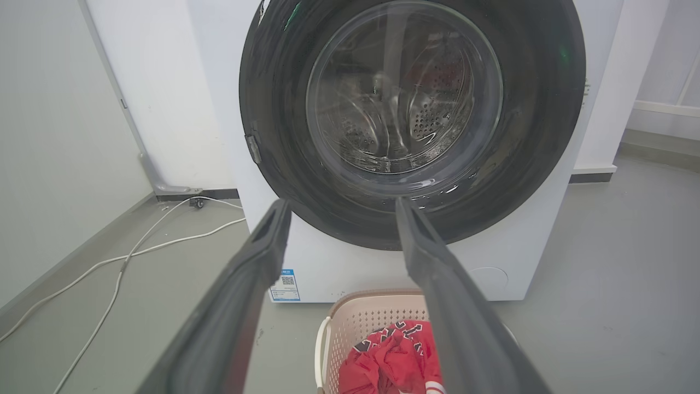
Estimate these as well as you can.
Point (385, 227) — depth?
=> approximately 49 centimeters
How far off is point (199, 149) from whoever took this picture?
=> approximately 113 centimeters
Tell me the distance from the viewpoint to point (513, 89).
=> approximately 38 centimeters
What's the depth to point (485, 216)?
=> approximately 46 centimeters
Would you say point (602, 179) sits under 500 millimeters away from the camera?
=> no
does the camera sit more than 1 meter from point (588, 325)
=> no
